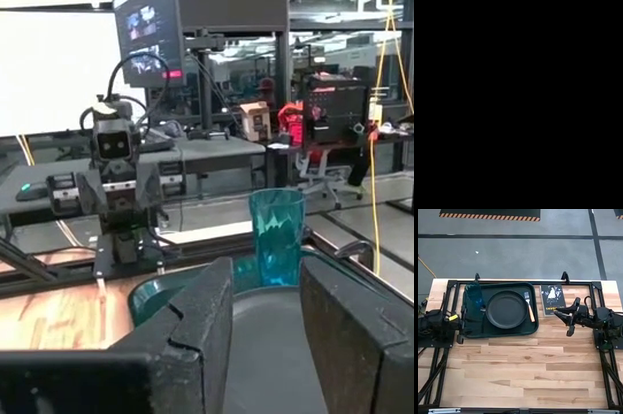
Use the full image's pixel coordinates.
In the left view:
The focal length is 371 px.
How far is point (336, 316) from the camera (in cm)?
7.6
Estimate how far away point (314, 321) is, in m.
0.090
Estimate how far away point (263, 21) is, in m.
3.234
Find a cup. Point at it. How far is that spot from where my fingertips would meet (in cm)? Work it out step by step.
Where the fingertips would meet: pixel (272, 269), depth ≈ 10.9 cm
Cup: pixel (276, 235), depth ≈ 59.8 cm
Forward = object depth − fingertip depth = 59.8 − 10.9 = 48.9 cm
Right of the fingertips ≈ 5.4 cm
Down from the fingertips ≈ 2.8 cm
Total distance = √(forward² + right² + down²) = √(48.9² + 5.4² + 2.8²) = 49.3 cm
